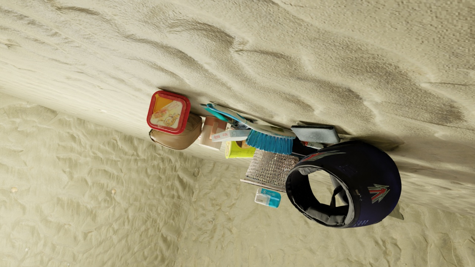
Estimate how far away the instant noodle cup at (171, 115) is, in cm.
103.0
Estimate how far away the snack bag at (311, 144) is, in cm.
112.5
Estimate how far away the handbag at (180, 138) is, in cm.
117.8
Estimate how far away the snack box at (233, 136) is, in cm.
116.4
